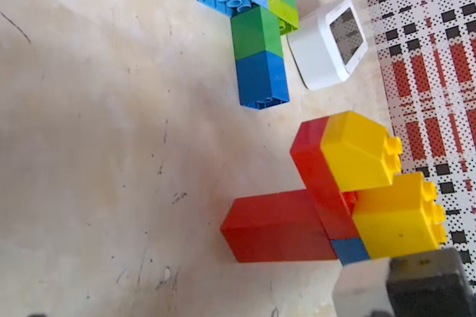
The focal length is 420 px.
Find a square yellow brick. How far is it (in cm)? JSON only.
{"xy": [359, 148], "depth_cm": 22.6}
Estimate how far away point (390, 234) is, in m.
0.240
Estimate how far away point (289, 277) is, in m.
0.363
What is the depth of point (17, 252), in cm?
18.5
